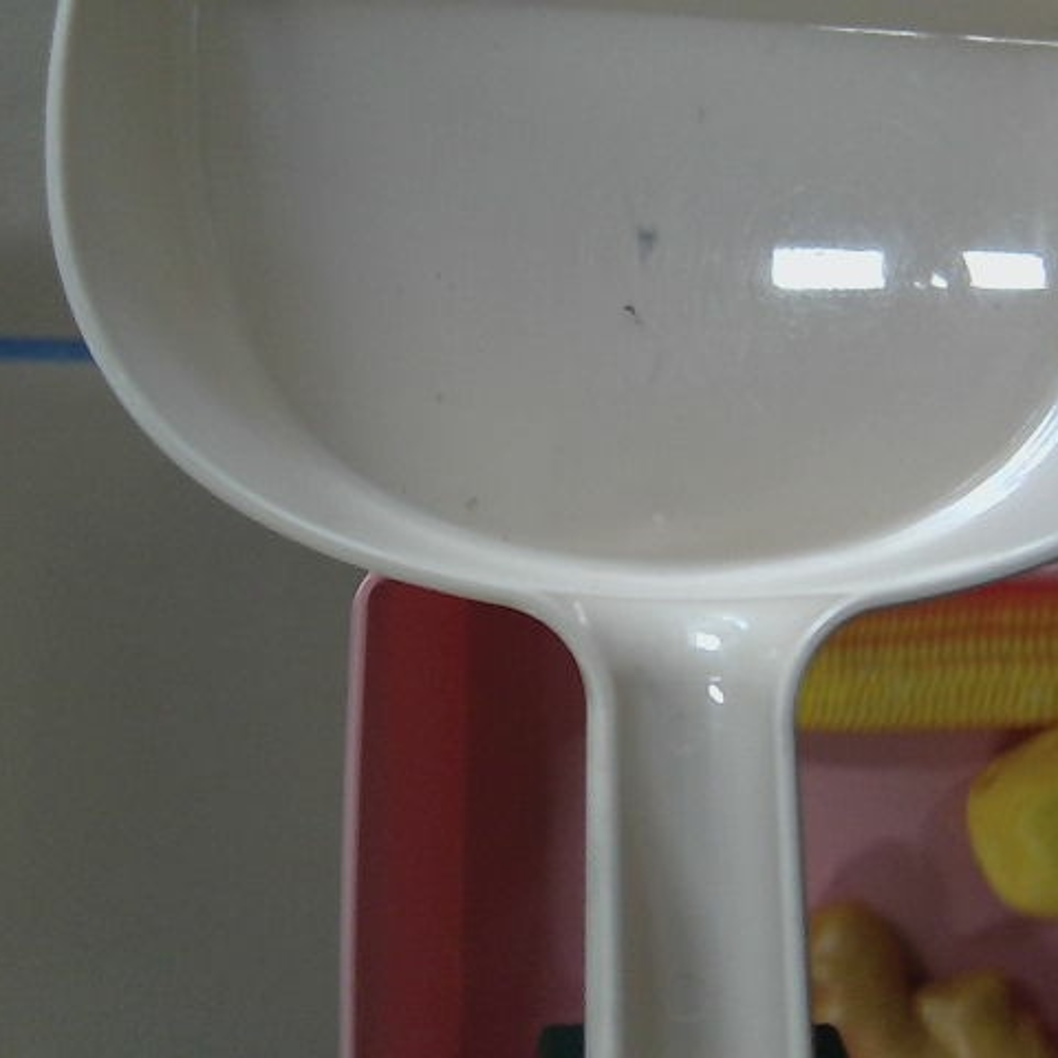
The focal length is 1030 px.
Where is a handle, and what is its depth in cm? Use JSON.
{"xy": [697, 975], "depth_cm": 12.7}
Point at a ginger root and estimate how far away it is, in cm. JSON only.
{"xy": [966, 1015], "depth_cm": 35.7}
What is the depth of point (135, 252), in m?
0.19
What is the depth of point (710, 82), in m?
0.21
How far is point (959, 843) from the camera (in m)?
0.38
